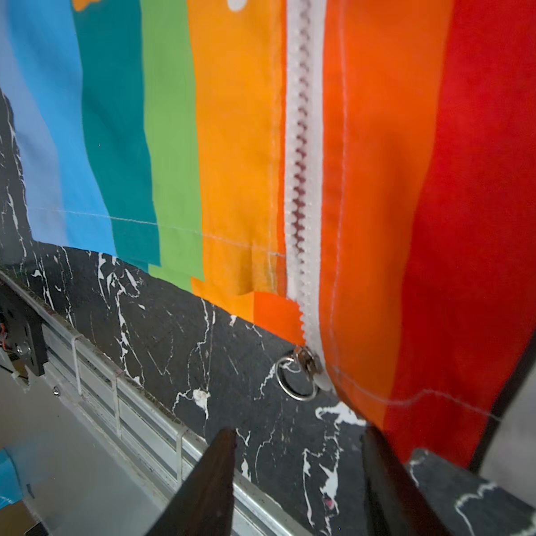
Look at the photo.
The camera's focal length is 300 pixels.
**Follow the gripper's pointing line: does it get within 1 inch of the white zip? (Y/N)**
N

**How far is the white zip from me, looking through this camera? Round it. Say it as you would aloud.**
four inches

